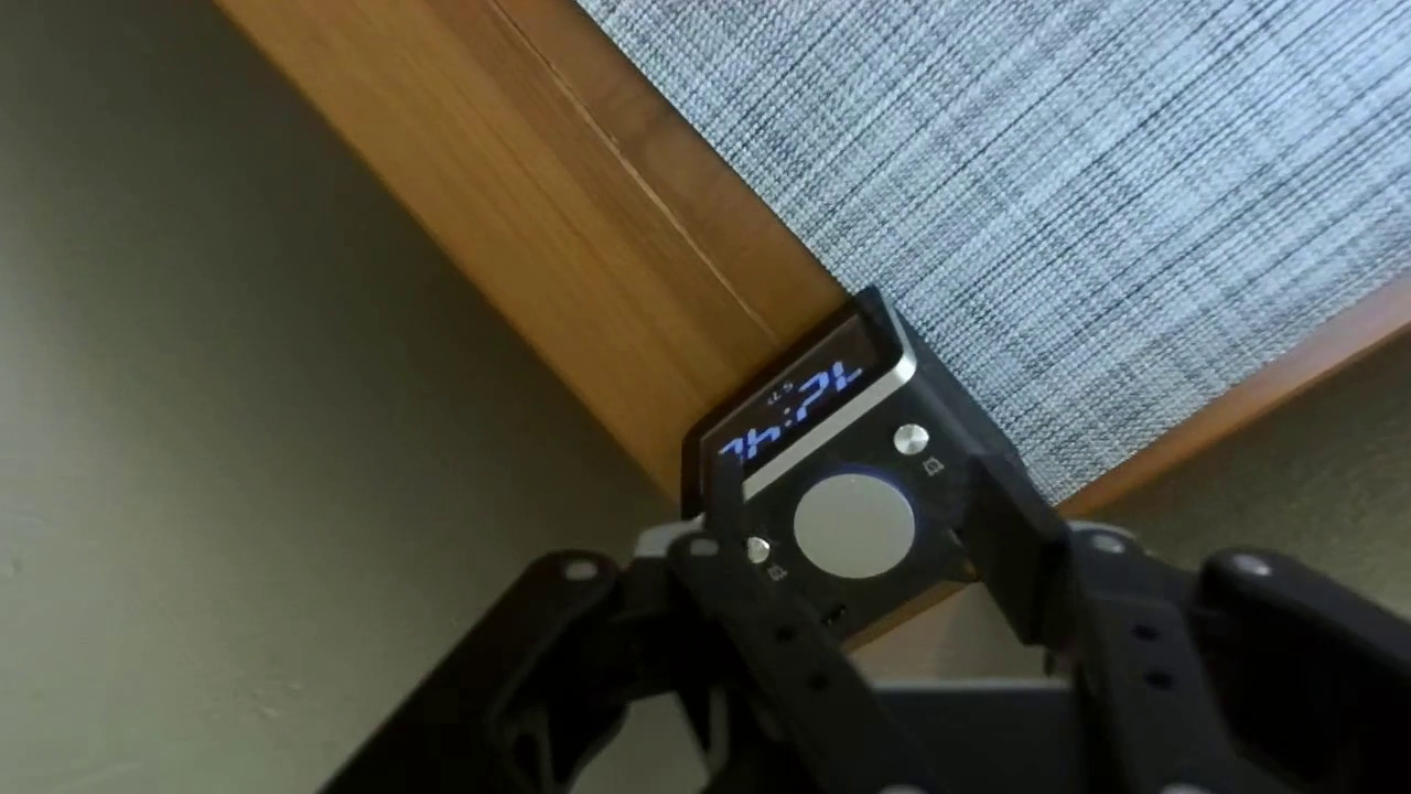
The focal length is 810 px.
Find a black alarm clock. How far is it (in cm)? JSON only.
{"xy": [854, 426], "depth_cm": 25.4}
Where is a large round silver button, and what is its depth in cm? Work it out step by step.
Pixel: (854, 519)
Edges: (794, 526), (914, 526)
Apparent size = 914 - 794 = 120 px
Actual size: about 3.8 cm
Distance = focal length * actual size / apparent size = 810 * 3.8 / 120 = 25.6 cm
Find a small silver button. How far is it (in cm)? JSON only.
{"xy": [908, 439], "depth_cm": 25.1}
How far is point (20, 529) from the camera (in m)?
0.373
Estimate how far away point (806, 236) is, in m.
0.300
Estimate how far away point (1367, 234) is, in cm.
26.9
